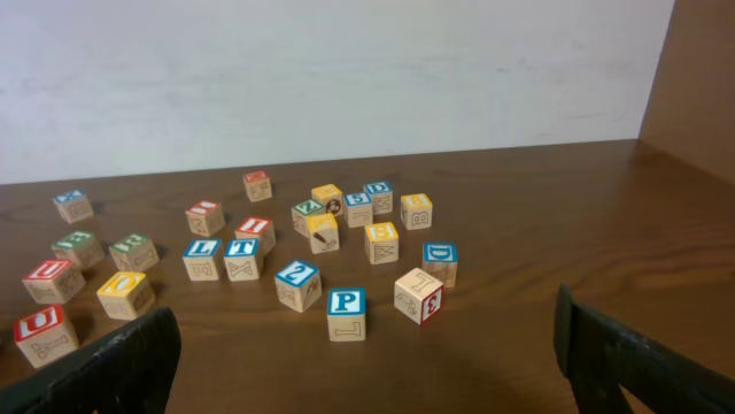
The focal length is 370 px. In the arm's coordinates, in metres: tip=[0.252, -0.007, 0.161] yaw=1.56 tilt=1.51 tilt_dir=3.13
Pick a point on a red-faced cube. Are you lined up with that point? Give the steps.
Red-faced cube: at (54, 281)
Spot straight below the gripper: below the picture
Gap right in the picture ≈ -0.292 m
Gap up in the picture ≈ 0.198 m
Picture right, in the arm's axes = (cos(yaw), sin(yaw)) = (cos(1.56), sin(1.56)) = (0.011, 1.000)
Picture up, in the arm's axes = (-sin(yaw), cos(yaw)) = (-1.000, 0.011)
Move = gap right × picture right + gap up × picture up = -0.292 × (0.011, 1.000) + 0.198 × (-1.000, 0.011) = (-0.201, -0.290) m
Goal = tip + move = (0.252, -0.007) + (-0.201, -0.290) = (0.051, -0.297) m
Distance to move = √((-0.201)² + (-0.290)²) = 0.353 m
Lined up (within 0.02 m)? 0.353 ≥ 0.02, so no
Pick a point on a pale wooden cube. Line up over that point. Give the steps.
Pale wooden cube: at (126, 294)
Spot straight below the gripper: below the picture
Gap right in the picture ≈ -0.211 m
Gap up in the picture ≈ 0.175 m
Picture right, in the arm's axes = (cos(yaw), sin(yaw)) = (cos(1.56), sin(1.56)) = (0.011, 1.000)
Picture up, in the arm's axes = (-sin(yaw), cos(yaw)) = (-1.000, 0.011)
Move = gap right × picture right + gap up × picture up = -0.211 × (0.011, 1.000) + 0.175 × (-1.000, 0.011) = (-0.177, -0.209) m
Goal = tip + move = (0.252, -0.007) + (-0.177, -0.209) = (0.075, -0.216) m
Distance to move = √((-0.177)² + (-0.209)²) = 0.274 m
Lined up already (within 0.02 m)? 0.274 ≥ 0.02, so no
